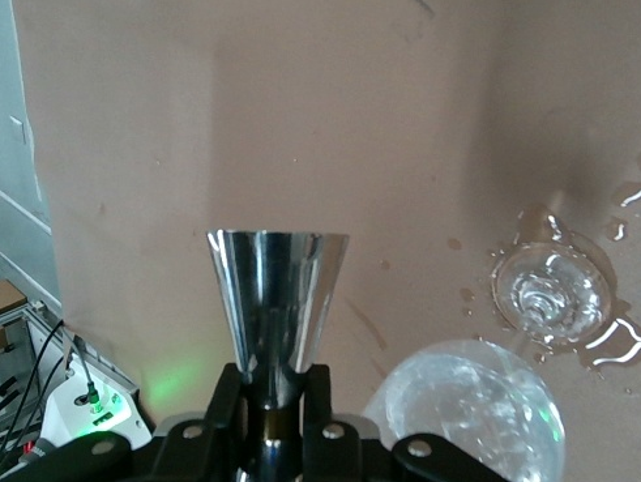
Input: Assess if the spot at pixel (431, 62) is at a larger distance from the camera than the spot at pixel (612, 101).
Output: yes
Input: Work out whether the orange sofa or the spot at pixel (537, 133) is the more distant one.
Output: This image doesn't seem to have an orange sofa in it.
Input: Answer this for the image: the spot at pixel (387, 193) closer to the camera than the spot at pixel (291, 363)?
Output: no
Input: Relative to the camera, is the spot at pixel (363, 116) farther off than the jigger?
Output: yes
